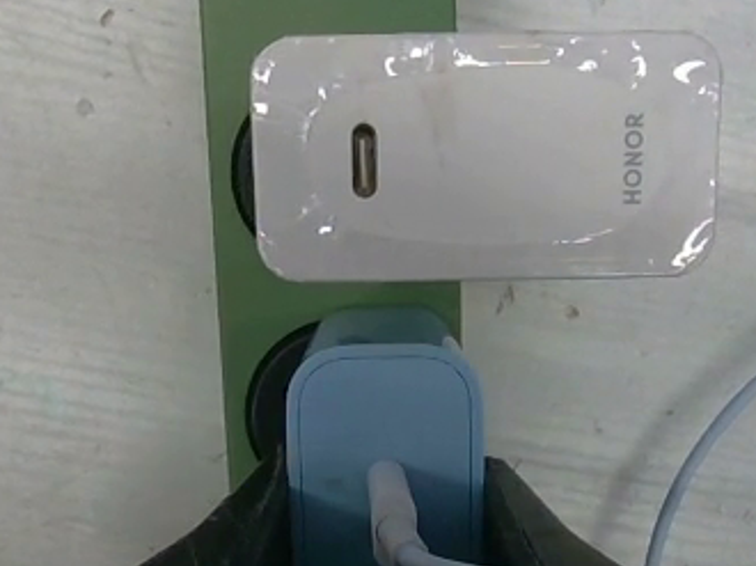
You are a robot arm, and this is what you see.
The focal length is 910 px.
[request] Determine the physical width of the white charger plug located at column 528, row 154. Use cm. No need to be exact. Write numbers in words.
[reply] three centimetres
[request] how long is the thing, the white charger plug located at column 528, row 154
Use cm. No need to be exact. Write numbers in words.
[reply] five centimetres
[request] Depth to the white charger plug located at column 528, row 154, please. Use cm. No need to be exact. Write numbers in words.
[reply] ten centimetres
